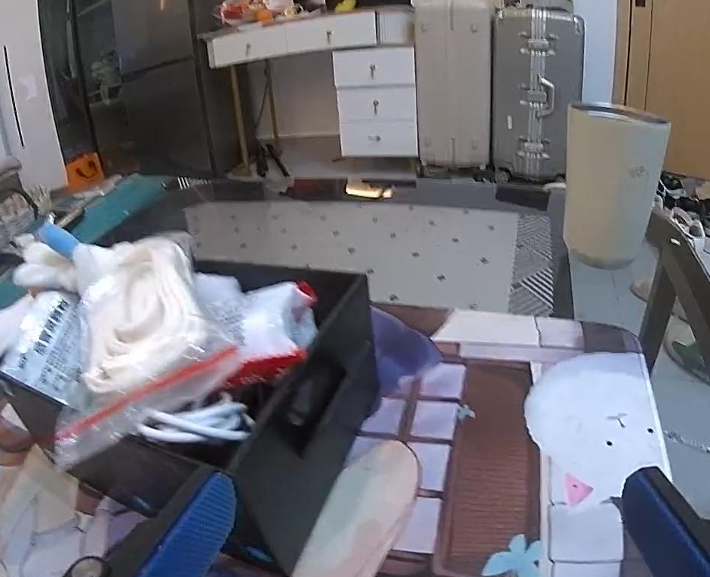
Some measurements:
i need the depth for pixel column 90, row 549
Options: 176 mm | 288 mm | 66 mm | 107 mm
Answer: 176 mm
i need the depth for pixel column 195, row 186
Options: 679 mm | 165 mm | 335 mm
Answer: 679 mm
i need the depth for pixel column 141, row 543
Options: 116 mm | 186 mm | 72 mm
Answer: 72 mm
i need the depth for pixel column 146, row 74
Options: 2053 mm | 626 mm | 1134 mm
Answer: 2053 mm
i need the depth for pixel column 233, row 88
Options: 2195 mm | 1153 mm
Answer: 2195 mm
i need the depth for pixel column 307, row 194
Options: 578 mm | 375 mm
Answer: 578 mm
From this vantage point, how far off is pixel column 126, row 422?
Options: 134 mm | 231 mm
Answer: 134 mm
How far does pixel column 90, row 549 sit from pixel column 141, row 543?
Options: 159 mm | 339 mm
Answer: 159 mm
